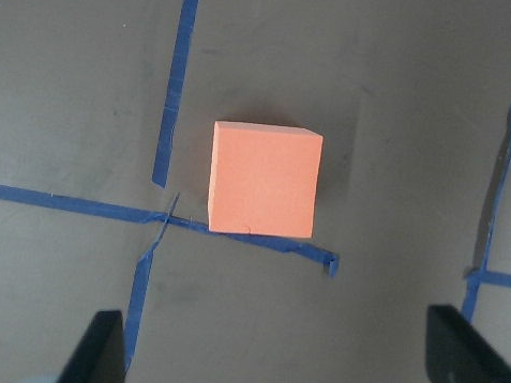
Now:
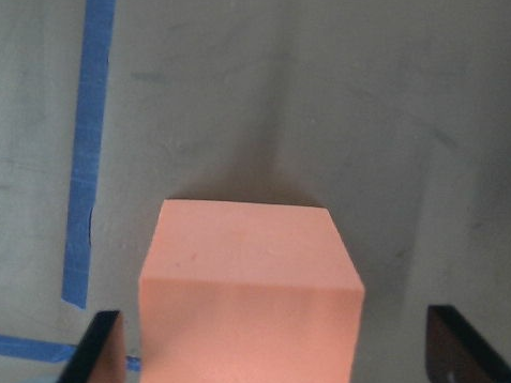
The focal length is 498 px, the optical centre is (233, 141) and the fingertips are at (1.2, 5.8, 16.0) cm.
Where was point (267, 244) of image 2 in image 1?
[275, 131]
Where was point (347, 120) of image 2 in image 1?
[315, 79]
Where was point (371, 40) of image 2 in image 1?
[327, 36]
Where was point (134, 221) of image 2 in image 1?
[197, 134]
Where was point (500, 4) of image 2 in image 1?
[393, 19]
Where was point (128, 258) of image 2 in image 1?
[192, 156]
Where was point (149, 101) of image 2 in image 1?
[210, 65]
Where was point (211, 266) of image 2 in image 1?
[250, 130]
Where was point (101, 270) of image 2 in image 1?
[176, 164]
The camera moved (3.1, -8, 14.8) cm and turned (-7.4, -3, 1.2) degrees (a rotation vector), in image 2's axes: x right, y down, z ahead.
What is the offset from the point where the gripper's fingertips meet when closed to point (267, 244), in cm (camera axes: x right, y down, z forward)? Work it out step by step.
In image 1: (275, 131)
Lens distortion: small
Without the rotation = (275, 131) rotated by (7.4, 3, -1.2) degrees = (301, 65)
Shift in y = 65 - 244 = -179 px
Pixels from centre = 65 - 141 = -76 px
Depth = (focal length · move down - pixels from centre · move ahead) / shift = (498 · (-8) - (-76) · 14.8) / (-179) = (-3984 - (-1124.8)) / (-179) = -2859.2 / (-179) = 16.0 cm
Right of the camera = (x - centre x) · depth / focal length = (267 - 233) · 16.0 / 498 = 1.1 cm
Down from the camera = (y - centre y) · depth / focal length = (244 - 141) · 16.0 / 498 = 3.3 cm
From the fingertips = (right, down, depth) - fingertips = (1.1, 3.3, 16.0) - (1.2, 5.8, 16.0) = (-0.1, -2.5, 0.0) cm
Between the fingers? no
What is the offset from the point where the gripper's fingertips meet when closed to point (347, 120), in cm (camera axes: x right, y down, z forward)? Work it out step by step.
In image 1: (315, 79)
Lens distortion: small
Without the rotation = (315, 79) rotated by (7.4, 3, -1.2) degrees = (342, 9)
Shift in y = 9 - 120 = -111 px
Pixels from centre = 9 - 141 = -132 px
Depth = (focal length · move down - pixels from centre · move ahead) / shift = (498 · (-8) - (-132) · 14.8) / (-111) = (-3984 - (-1953.6)) / (-111) = -2030.4 / (-111) = 18.3 cm
Right of the camera = (x - centre x) · depth / focal length = (347 - 233) · 18.3 / 498 = 4.2 cm
Down from the camera = (y - centre y) · depth / focal length = (120 - 141) · 18.3 / 498 = -0.8 cm
From the fingertips = (right, down, depth) - fingertips = (4.2, -0.8, 18.3) - (1.2, 5.8, 16.0) = (3.0, -6.6, 2.3) cm
Between the fingers? no
